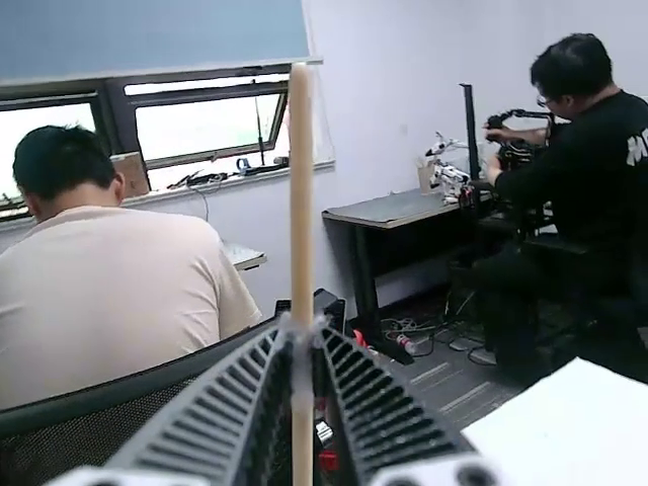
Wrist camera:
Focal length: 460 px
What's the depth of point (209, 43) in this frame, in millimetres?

about 2098 mm

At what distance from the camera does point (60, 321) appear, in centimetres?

about 62.8 cm

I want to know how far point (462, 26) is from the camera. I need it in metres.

about 2.777 m

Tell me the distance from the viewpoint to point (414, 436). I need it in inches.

about 3.4 in

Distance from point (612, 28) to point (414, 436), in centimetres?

about 323.4 cm

